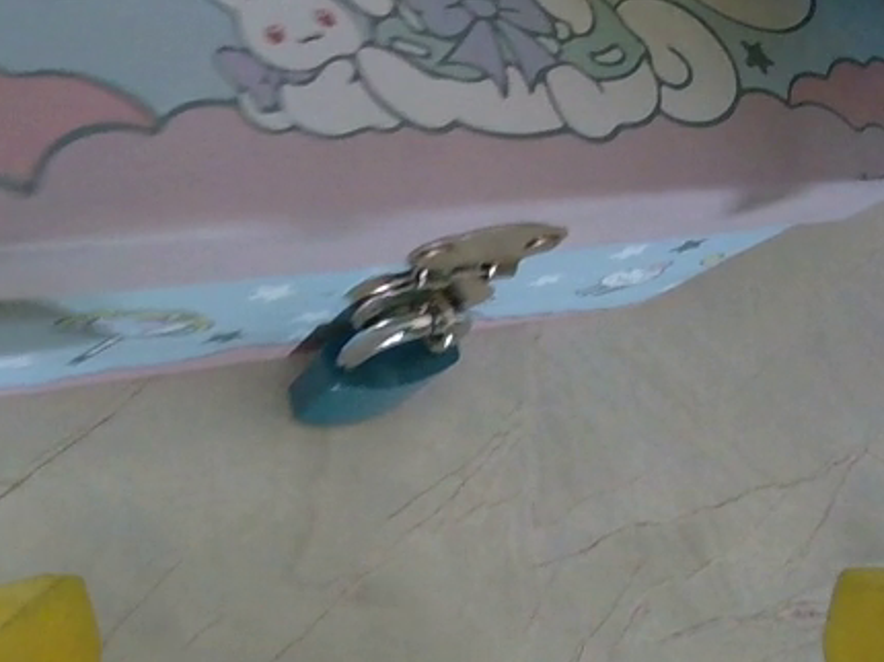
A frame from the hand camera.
Operator: Please indicate whether the gripper jaws are to the right or left of the tin at column 33, row 165 in the image.
Robot: right
Operator: left or right: which way does the padlock at column 373, row 375 go to reach the tin at column 33, row 165?
Robot: left
Operator: quick one: in the image, would the padlock at column 373, row 375 go down or up to get to the tin at column 33, row 165?
Robot: up
Operator: If the padlock at column 373, row 375 is the reference, is the tin at column 33, row 165 farther from the camera or closer?
Robot: closer
